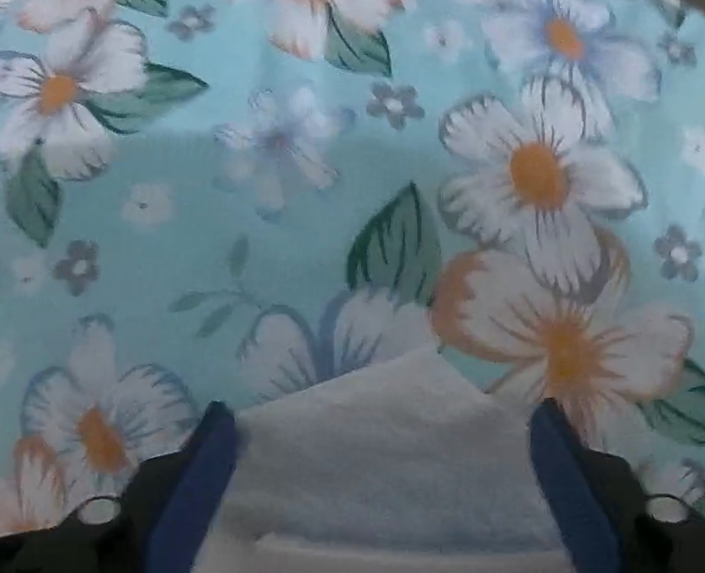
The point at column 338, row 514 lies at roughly 12.5 cm from the camera.
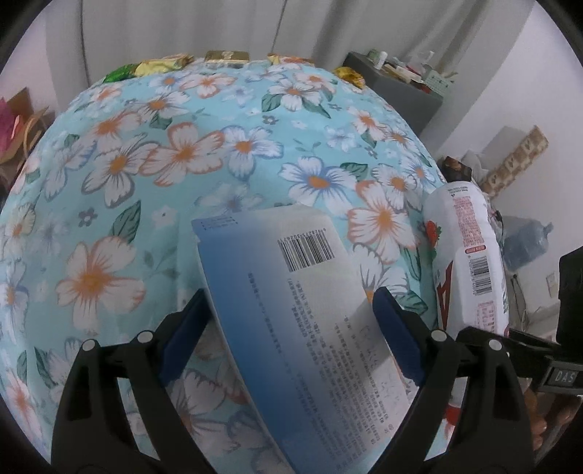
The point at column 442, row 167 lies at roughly 118.2 cm from the camera.
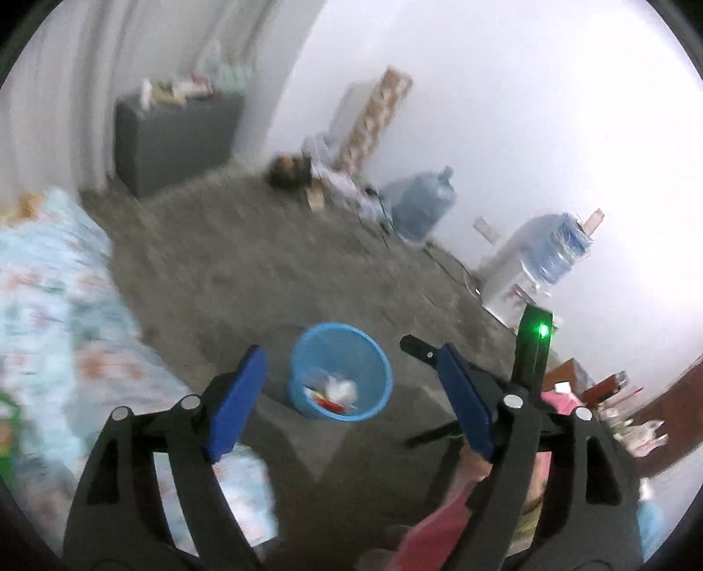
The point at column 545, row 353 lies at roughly 19.1 cm from the camera.
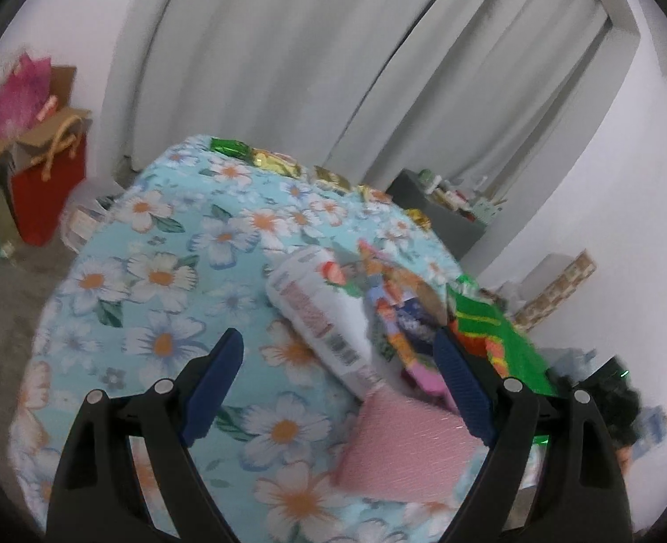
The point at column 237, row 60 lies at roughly 72.5 cm from the camera.
